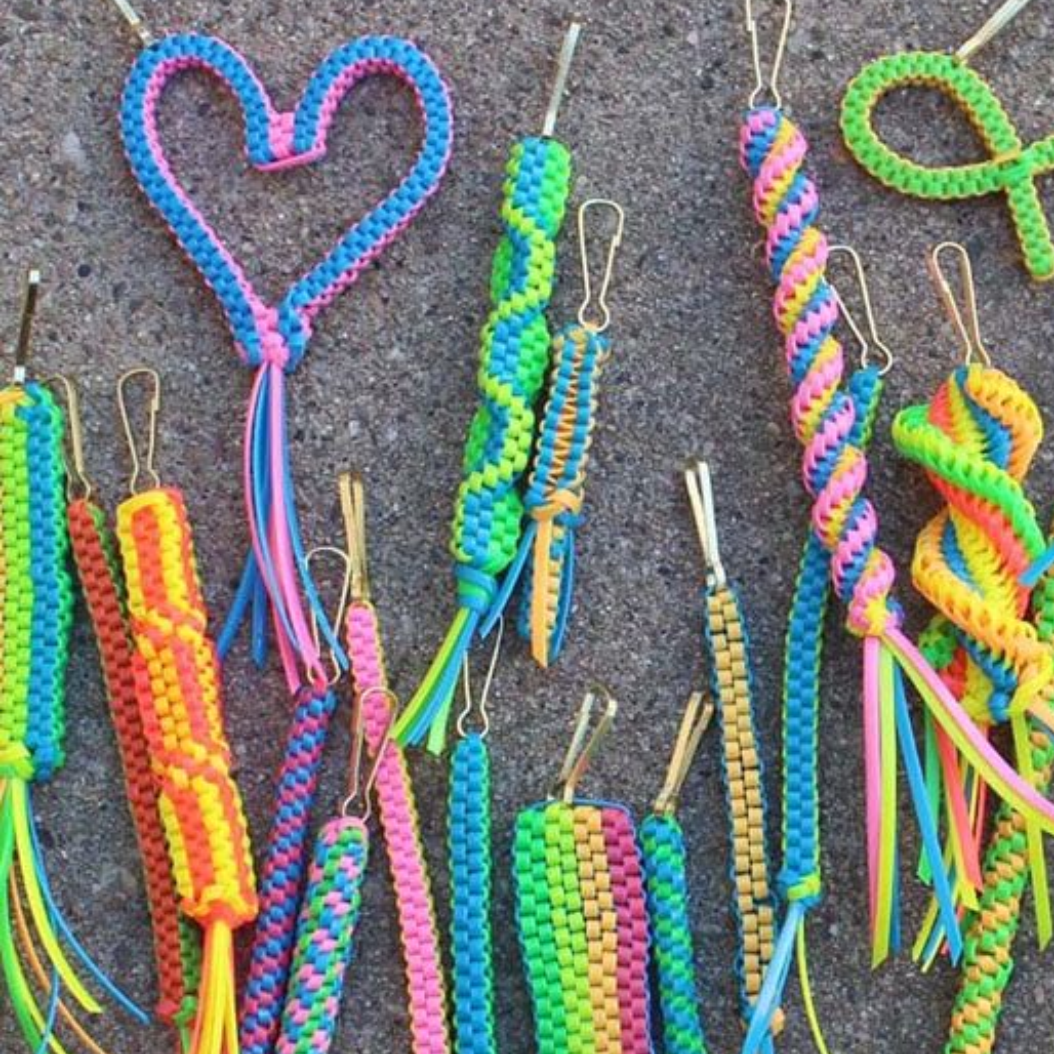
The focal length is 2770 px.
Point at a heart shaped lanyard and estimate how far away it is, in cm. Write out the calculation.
Location: (300, 302)
Opposite edges: (226, 44), (294, 690)
Size in the image = √((294 - 226)² + (690 - 44)²) = 650 px
True size ≈ 14.9 cm
Depth = focal length × true size / size in the image = 2770 × 14.9 / 650 = 63.5 cm
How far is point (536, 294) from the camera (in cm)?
62.7
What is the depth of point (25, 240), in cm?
64.3
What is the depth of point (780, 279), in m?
0.631
